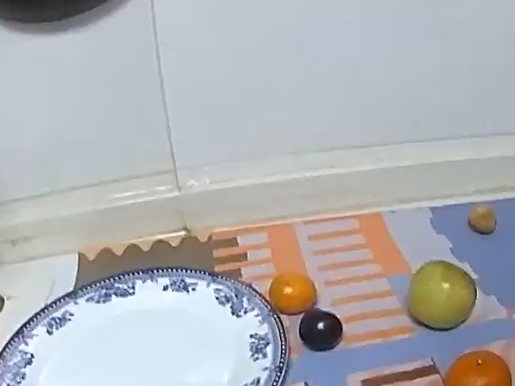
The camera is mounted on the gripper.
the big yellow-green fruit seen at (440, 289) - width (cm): 5
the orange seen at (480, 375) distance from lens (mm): 304
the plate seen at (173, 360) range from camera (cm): 37
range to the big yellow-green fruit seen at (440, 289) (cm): 37
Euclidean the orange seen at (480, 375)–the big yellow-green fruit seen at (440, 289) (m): 0.08
